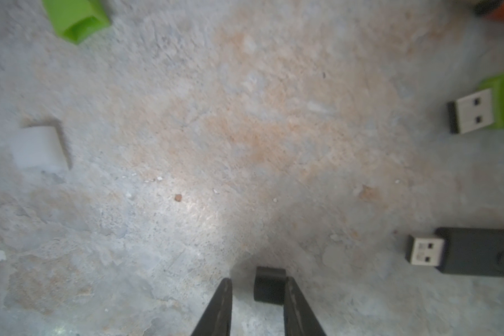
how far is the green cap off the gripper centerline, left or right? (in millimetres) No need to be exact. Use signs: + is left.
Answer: 69
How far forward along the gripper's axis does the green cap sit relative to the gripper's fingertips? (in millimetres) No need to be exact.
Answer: 26
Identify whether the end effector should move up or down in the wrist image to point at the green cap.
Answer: up
